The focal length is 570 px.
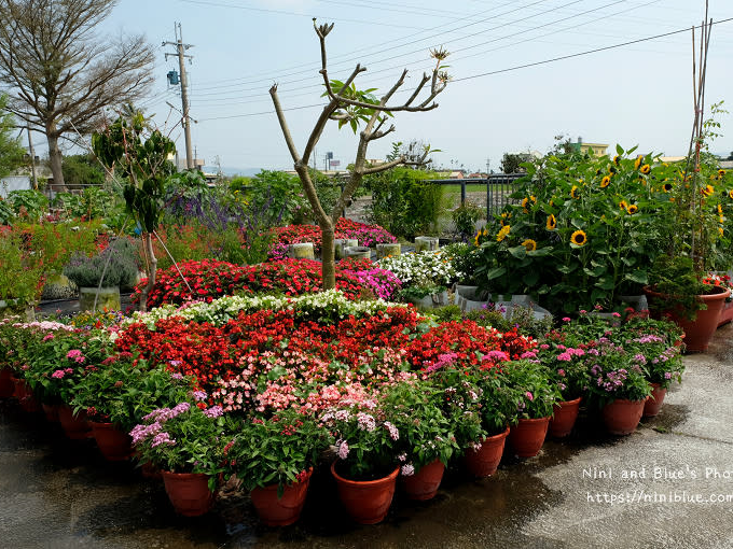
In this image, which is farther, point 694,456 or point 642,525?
point 694,456

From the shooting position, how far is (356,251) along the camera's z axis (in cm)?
898

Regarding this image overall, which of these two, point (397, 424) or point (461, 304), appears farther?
point (461, 304)

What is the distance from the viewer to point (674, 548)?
236 cm

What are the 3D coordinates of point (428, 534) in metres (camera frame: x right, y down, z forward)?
(0.28, 1.16, 2.51)

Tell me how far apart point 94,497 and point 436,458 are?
5.67 feet

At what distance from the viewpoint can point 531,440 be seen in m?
3.15

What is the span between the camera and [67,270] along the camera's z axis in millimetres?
6442

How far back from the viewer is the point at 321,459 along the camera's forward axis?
3.00 m

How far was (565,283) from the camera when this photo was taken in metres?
5.05

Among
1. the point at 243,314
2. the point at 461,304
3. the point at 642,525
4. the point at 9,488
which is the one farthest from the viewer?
the point at 461,304

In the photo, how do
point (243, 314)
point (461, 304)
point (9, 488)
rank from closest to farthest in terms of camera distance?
1. point (9, 488)
2. point (243, 314)
3. point (461, 304)

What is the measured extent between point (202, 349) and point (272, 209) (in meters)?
6.70

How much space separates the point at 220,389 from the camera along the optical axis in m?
3.44

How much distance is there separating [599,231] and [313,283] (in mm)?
2697

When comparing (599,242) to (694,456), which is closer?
(694,456)

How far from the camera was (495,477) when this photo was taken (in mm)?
2994

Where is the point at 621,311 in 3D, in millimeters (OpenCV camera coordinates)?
(2195, 320, 4798)

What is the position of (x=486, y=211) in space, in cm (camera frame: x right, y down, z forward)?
(238, -125, 1112)

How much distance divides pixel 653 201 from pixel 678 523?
3241 millimetres

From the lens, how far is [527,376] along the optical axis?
3.18m

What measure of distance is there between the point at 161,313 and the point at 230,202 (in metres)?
5.78

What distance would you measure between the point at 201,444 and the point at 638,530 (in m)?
2.04
